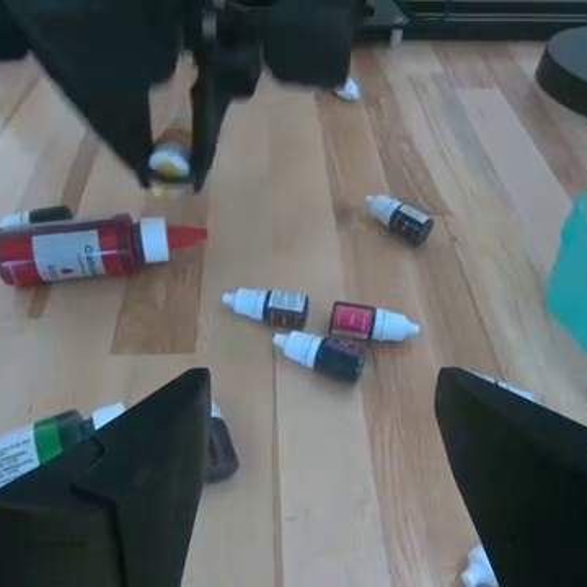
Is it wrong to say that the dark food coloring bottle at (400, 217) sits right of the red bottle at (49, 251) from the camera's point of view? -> No
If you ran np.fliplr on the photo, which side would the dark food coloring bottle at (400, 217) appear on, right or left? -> Left
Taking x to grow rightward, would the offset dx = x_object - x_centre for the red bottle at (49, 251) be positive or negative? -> Negative
